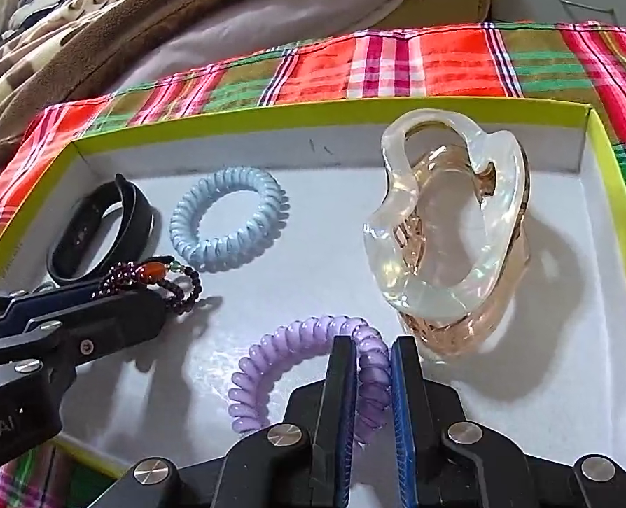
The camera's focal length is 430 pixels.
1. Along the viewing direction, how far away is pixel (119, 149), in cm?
22.3 centimeters
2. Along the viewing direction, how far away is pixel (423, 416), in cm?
8.1 centimeters
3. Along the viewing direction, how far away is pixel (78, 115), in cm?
31.5 centimeters
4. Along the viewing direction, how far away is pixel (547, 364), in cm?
11.5 centimeters
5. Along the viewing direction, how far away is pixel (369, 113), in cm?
16.9 centimeters
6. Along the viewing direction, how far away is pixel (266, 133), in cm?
19.0 centimeters
